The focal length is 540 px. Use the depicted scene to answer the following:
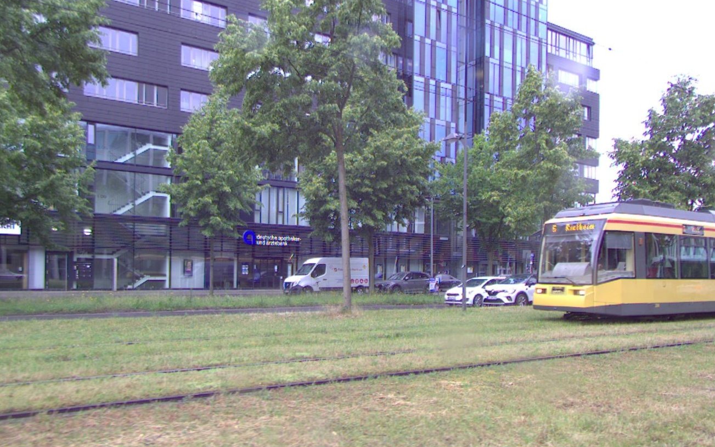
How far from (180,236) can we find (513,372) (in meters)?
34.7

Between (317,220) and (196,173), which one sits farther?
(317,220)

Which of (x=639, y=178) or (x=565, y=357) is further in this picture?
(x=639, y=178)

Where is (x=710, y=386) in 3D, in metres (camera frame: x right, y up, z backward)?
(4.16, -1.87, -6.66)

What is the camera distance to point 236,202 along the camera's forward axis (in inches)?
960

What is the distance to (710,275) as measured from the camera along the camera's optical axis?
59.4ft

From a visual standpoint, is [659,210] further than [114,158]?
No

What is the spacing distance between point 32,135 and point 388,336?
649 inches

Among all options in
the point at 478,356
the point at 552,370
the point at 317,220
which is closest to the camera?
the point at 552,370

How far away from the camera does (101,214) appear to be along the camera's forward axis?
35278mm

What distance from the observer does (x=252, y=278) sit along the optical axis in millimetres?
48312

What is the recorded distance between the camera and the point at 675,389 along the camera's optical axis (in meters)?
6.41

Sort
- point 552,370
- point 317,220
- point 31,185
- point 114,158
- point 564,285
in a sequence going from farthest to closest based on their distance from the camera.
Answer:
point 114,158, point 317,220, point 31,185, point 564,285, point 552,370

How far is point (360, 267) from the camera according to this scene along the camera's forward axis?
33248mm

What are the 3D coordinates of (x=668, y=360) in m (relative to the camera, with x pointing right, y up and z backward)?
(4.77, -2.05, -8.65)

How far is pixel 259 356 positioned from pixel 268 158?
11.3m

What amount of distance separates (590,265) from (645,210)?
92.6 inches

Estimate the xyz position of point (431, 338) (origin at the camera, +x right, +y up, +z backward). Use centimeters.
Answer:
(136, -209, -1016)

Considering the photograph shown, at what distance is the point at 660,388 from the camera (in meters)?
6.56

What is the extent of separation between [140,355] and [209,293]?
14842 mm

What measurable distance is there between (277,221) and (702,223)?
3023cm

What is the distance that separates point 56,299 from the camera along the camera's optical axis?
61.5ft

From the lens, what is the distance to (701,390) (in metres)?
6.30
